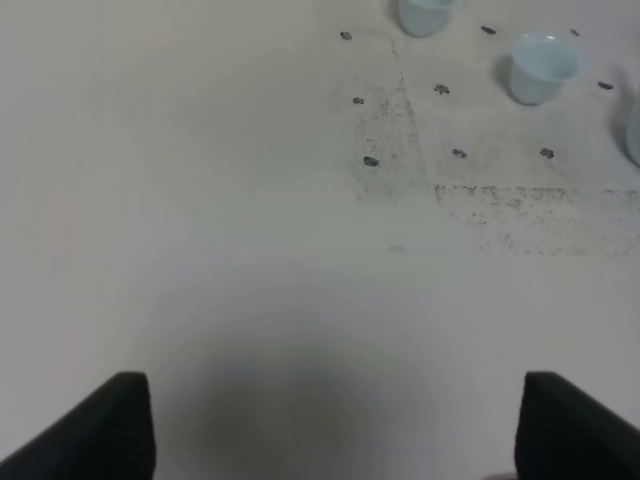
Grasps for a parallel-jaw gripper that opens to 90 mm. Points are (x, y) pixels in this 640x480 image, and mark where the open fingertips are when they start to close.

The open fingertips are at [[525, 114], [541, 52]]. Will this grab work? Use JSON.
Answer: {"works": true}

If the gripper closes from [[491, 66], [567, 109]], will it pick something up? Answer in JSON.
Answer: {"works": true}

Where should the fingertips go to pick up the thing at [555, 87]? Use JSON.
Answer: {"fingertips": [[489, 62], [577, 102]]}

